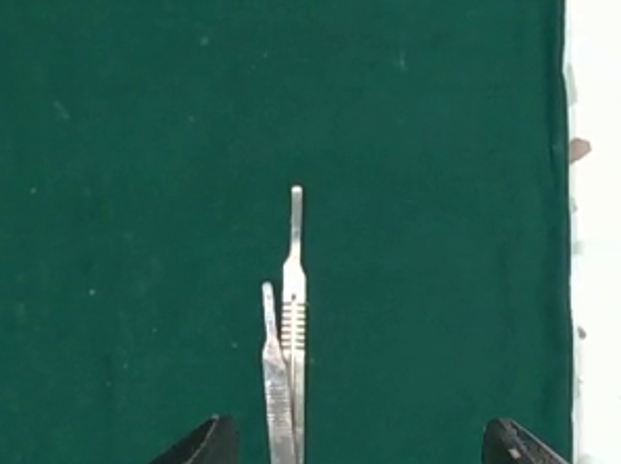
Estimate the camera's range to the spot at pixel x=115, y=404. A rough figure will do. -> 34 cm
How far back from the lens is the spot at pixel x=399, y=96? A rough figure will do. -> 31 cm
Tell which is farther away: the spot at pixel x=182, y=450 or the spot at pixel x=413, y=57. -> The spot at pixel x=413, y=57
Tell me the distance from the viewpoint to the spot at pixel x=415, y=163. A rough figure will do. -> 32 cm
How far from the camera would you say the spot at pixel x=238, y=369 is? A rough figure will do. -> 33 cm
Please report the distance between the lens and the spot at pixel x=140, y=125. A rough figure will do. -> 32 cm
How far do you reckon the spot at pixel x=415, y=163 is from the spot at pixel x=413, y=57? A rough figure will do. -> 4 cm
